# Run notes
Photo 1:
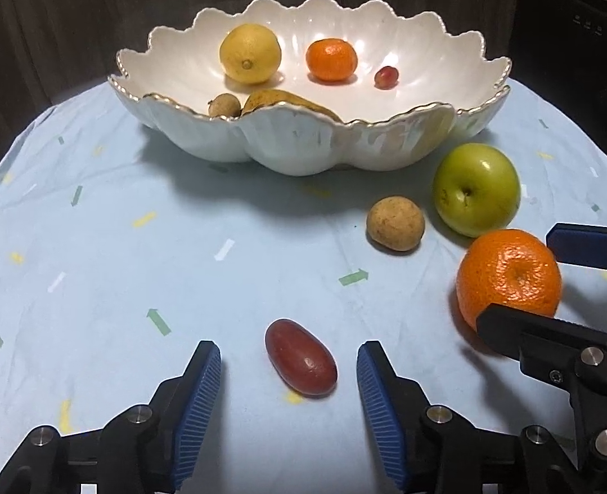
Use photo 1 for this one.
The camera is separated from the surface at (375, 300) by 0.146 metres.
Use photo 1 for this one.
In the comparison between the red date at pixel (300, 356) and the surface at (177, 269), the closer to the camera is the red date at pixel (300, 356).
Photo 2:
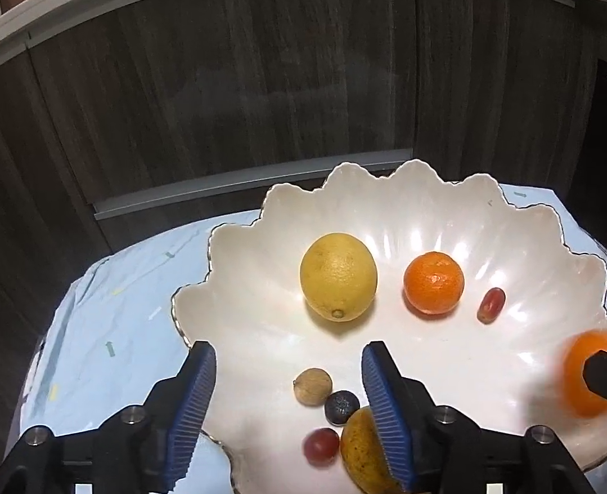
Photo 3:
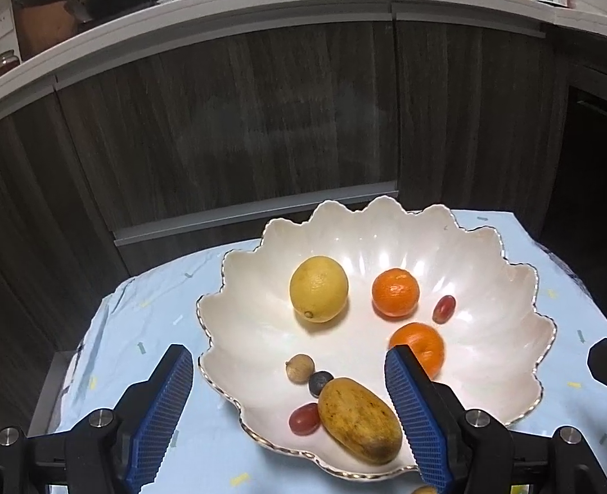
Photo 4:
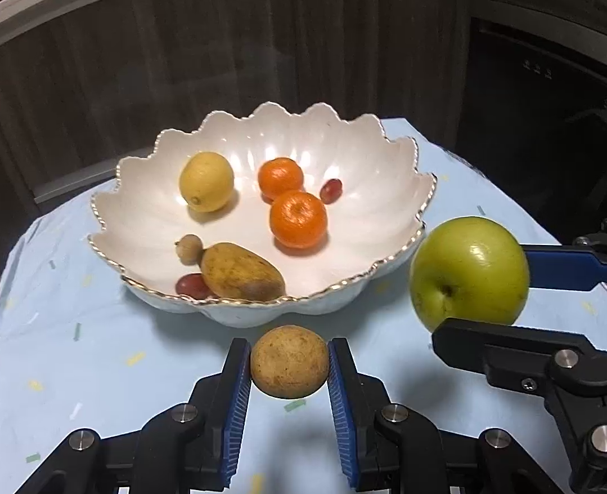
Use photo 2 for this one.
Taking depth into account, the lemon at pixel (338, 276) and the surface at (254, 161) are 0.376 metres apart.
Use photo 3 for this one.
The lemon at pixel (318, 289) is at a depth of 0.291 metres.
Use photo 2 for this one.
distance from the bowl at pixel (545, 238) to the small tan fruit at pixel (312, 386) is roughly 0.204 metres
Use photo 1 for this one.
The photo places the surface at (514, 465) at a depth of 0.060 metres.
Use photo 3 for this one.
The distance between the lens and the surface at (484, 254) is 0.300 metres.
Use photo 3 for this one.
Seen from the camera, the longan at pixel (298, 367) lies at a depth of 0.260 metres.
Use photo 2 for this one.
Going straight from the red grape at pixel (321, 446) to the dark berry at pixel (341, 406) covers 0.031 metres.
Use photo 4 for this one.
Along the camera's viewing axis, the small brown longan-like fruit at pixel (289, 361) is 0.103 metres out.
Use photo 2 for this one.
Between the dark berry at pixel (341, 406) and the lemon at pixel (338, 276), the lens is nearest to the dark berry.
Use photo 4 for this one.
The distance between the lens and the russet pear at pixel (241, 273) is 0.209 metres.
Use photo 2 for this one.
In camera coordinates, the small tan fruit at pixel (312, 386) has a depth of 0.188 metres.
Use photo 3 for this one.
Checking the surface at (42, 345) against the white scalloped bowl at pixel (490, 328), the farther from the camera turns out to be the surface at (42, 345).
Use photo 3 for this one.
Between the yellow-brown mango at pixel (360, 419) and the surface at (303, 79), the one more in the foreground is the yellow-brown mango at pixel (360, 419).
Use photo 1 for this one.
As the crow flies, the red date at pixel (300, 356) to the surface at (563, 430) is 0.117 metres.
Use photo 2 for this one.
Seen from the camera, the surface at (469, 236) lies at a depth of 0.267 metres.
